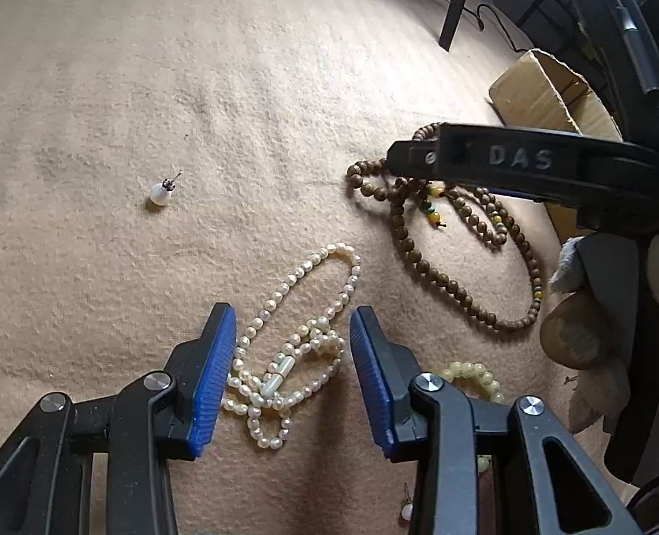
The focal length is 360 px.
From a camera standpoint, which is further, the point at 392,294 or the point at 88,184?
the point at 392,294

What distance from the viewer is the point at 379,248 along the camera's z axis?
162 millimetres

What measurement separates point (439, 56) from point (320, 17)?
0.120 meters

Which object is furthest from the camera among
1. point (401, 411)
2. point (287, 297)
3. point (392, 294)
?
point (392, 294)

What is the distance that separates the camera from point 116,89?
0.132 m

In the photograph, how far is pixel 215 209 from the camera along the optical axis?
0.136 metres

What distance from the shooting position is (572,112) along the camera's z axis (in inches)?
12.58

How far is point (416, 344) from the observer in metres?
0.154

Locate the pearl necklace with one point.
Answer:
(290, 356)

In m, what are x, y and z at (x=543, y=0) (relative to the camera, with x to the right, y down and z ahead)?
(1.191, -1.321, 1.215)

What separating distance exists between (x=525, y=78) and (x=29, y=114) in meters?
0.332

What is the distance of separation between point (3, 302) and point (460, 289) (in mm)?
199

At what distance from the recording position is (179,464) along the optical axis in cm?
10.1

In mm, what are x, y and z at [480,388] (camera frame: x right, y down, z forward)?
(77, 62, 161)

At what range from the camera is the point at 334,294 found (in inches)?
5.73

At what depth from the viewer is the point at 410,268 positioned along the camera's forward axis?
166mm

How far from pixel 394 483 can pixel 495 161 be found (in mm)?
129
